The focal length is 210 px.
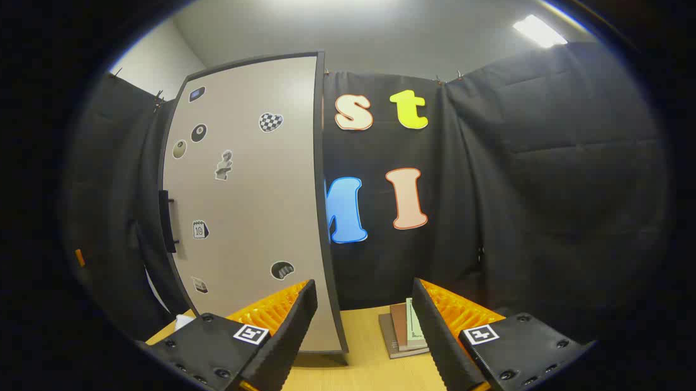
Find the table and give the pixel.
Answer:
(364,382)

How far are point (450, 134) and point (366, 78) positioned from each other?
73.4 cm

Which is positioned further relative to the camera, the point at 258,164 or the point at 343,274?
the point at 343,274

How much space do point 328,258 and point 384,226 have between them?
2.361 ft

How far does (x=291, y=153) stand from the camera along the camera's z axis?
0.365m

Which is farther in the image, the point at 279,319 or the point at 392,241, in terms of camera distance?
the point at 392,241

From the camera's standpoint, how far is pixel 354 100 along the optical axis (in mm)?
1119

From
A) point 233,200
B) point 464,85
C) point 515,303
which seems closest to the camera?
point 233,200

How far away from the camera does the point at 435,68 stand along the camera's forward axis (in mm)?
1045

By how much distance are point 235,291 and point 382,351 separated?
19.06 inches

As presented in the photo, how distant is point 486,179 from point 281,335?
92.1 cm

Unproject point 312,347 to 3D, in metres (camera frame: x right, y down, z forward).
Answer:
(-0.099, 0.419, 0.352)

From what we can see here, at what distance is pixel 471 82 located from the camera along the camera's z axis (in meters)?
0.741

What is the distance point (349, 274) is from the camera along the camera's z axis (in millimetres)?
1000

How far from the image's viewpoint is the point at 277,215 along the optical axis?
0.358 metres

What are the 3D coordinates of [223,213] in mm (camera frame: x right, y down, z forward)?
(-247, 38, 344)

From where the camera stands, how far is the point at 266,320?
0.266 ft

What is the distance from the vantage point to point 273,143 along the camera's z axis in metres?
0.361
